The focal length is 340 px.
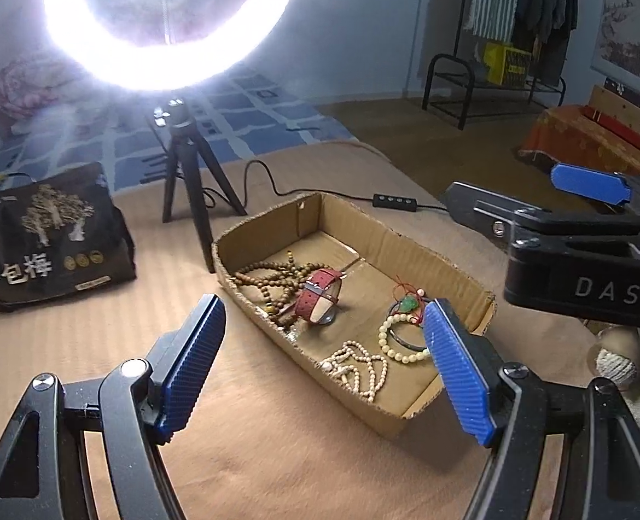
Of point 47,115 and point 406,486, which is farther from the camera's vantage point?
point 47,115

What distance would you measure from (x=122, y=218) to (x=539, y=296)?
1.379ft

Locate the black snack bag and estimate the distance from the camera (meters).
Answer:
(46,241), 0.297 meters

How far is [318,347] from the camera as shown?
1.081ft

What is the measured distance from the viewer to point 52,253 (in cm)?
30.6

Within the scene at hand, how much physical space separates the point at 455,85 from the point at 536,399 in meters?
2.636

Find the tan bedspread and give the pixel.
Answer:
(46, 361)

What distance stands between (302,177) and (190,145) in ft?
0.827

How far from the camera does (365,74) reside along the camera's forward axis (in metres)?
1.806

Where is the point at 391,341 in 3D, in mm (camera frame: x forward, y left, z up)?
(334, -73, -84)

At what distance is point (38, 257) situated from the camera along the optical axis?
29.8 centimetres

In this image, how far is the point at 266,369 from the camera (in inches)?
12.25

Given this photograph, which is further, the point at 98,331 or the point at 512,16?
the point at 512,16

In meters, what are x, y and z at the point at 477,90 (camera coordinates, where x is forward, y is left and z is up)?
(2.096, -1.193, 1.234)

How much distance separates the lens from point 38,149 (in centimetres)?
64.3

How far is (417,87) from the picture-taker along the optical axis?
79.91 inches

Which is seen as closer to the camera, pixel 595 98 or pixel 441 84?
pixel 595 98

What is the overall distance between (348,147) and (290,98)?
0.401 meters

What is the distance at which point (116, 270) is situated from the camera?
352mm
